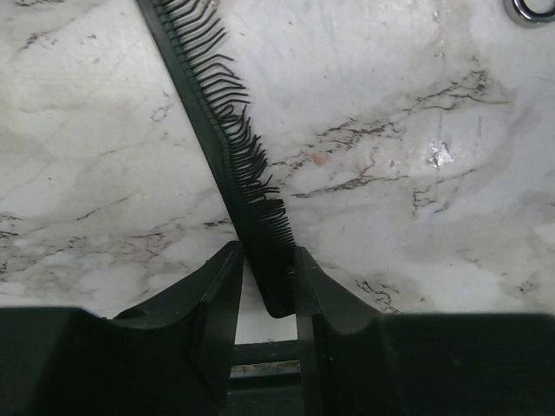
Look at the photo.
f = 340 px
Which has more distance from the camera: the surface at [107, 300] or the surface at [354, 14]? the surface at [107, 300]
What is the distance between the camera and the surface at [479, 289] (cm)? 16.0 cm
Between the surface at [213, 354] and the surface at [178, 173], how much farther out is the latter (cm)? 5.1 cm
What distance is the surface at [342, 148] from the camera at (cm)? 13.6 cm
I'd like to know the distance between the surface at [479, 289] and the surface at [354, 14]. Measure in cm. 13.3 cm
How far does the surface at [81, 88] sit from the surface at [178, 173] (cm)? 4.7 cm
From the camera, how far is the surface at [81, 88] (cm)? 12.7 cm
